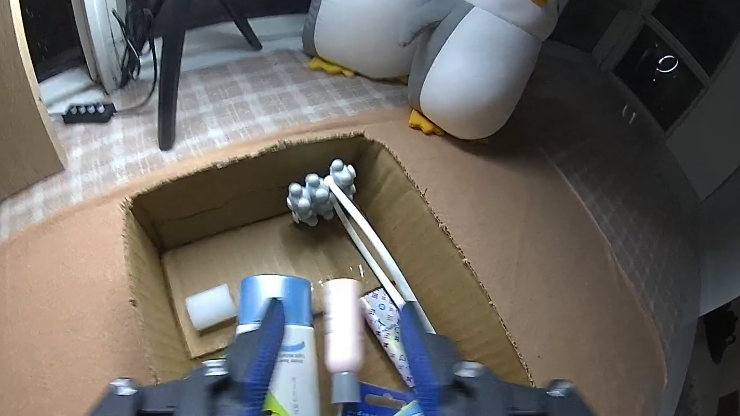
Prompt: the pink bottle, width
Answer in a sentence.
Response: That'd be about 2.3 cm.

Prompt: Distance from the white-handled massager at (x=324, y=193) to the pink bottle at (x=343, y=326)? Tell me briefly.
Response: Approximately 8.2 cm.

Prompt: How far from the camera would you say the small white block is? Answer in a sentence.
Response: Its depth is about 17.7 cm.

